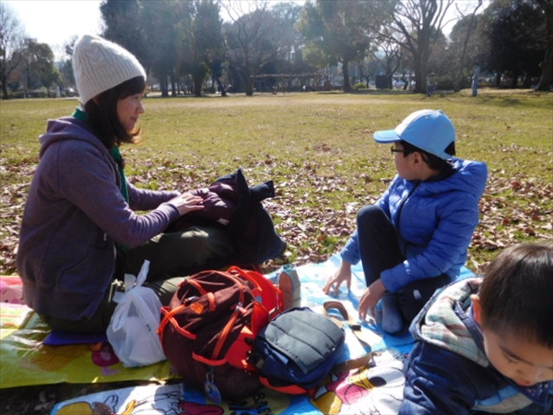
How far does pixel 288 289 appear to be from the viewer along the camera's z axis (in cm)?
307

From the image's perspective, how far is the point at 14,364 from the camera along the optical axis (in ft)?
8.63

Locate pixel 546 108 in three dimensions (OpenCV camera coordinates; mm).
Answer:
(12384, -4551, 20281)

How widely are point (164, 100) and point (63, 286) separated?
126ft

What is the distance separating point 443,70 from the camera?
179 ft

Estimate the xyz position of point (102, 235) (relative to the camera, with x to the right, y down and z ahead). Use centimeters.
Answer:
(-107, 17, 273)

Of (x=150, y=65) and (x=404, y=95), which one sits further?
(x=150, y=65)

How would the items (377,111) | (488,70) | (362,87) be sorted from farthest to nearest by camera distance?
(362,87)
(488,70)
(377,111)

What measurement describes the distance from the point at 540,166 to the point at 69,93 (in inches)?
2716

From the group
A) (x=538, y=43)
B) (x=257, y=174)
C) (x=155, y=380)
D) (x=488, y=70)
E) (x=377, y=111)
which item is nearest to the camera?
(x=155, y=380)

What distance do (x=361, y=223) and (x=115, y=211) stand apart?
161cm

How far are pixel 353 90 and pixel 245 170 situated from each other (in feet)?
153

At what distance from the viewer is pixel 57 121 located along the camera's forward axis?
2.59 m

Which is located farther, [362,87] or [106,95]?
[362,87]

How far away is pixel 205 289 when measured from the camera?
271 cm

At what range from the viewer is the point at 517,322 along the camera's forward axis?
1.58m

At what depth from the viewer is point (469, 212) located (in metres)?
2.82

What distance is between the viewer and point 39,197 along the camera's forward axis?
2.56 meters

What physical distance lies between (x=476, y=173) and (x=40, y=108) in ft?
99.4

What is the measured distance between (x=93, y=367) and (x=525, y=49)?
4616 cm

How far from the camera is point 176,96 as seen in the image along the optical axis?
4919cm

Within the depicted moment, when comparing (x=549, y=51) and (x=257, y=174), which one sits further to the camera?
(x=549, y=51)

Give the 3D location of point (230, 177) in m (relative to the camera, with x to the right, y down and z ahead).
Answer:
(-0.40, -0.26, 3.87)
